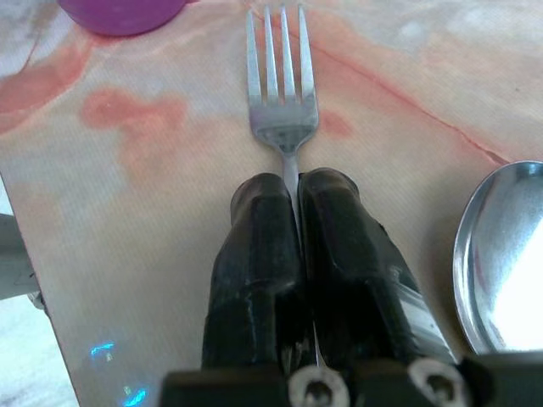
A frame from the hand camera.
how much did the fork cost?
i can't tell what it cost from a photo.
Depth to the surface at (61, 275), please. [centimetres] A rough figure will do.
10 cm
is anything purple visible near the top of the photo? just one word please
yes
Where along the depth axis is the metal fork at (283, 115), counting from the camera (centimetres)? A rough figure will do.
12 cm
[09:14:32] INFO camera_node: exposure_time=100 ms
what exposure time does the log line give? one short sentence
the log gives an exposure time of 100 ms.
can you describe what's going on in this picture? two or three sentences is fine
a fork lies between two black gripper fingers, with its tines pointing away from the camera. the surface under it is pale beige with blotchy reddish-pink patches. part of a shiny silver object with a rounded edge shows on the right, and something purple is cut off at the top left.
